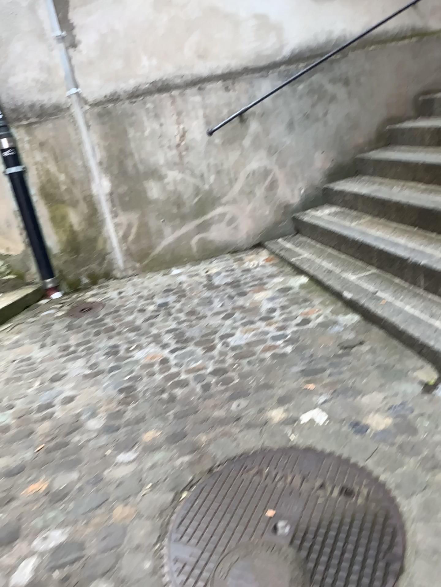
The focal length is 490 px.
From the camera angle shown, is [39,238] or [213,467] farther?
[39,238]

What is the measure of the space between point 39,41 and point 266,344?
8.97ft

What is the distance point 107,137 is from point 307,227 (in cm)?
166

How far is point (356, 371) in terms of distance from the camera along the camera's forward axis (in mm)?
2092

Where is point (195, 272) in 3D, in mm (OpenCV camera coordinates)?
(-175, -103, 3545)

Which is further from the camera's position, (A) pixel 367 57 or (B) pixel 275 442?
(A) pixel 367 57

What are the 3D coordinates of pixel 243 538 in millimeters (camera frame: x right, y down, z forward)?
(70, 739, 1433)

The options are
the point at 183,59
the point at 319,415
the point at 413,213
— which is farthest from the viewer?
the point at 183,59

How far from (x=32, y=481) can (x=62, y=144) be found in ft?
8.43

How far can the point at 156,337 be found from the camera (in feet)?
9.01

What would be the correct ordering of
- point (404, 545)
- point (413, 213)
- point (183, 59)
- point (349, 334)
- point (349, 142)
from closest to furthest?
point (404, 545) < point (349, 334) < point (413, 213) < point (183, 59) < point (349, 142)

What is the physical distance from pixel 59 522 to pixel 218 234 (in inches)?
106

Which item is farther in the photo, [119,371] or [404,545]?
[119,371]

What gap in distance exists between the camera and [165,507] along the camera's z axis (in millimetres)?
1600

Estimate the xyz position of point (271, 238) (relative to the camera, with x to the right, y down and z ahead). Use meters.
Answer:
(0.42, -0.40, 3.97)

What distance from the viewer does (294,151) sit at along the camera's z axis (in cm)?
392

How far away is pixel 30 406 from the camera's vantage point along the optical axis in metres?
2.33

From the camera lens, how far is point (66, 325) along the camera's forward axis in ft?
10.2

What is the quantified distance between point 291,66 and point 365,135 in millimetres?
817

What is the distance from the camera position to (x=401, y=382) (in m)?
1.95

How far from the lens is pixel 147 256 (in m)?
3.91

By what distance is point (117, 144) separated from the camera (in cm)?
369

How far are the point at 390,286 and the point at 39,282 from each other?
2.60 meters
